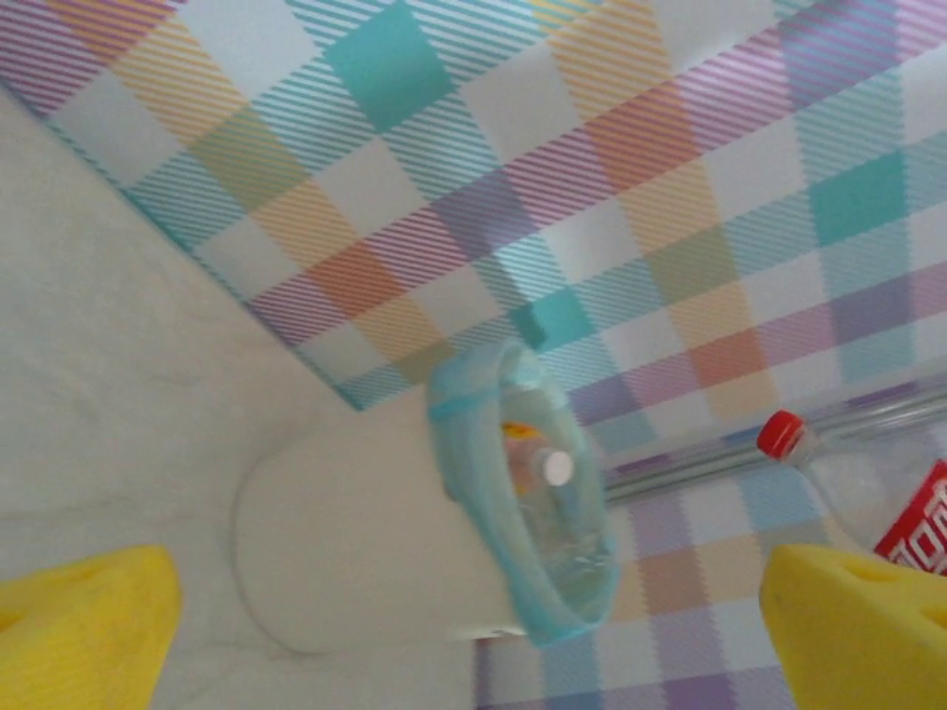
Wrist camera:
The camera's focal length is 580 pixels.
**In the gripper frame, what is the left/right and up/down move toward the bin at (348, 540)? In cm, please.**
It's 10cm left and 27cm down.

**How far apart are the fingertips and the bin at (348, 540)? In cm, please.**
42cm, roughly.

